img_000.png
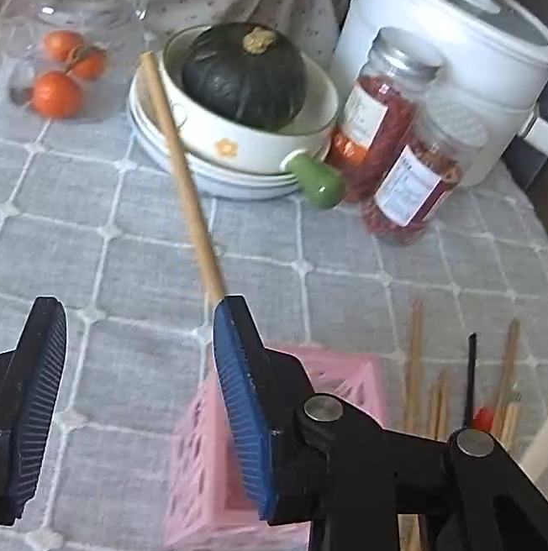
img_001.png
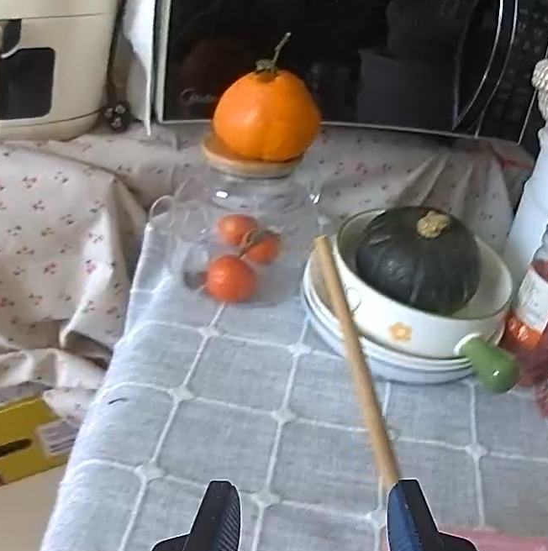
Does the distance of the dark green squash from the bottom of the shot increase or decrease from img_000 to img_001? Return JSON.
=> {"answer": "decrease"}
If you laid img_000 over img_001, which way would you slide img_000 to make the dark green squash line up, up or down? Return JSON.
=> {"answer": "down"}
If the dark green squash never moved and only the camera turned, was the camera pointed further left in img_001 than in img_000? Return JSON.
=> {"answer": "yes"}
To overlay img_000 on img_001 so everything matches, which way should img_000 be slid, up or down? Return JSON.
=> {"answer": "down"}
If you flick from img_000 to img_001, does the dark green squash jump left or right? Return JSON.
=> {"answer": "right"}
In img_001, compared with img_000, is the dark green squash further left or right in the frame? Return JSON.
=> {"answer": "right"}
